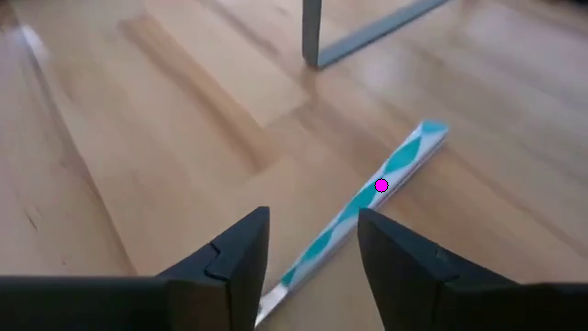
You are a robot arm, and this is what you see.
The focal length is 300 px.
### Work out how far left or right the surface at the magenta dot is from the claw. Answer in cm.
3.2 cm right

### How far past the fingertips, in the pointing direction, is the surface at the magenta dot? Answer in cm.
3.4 cm

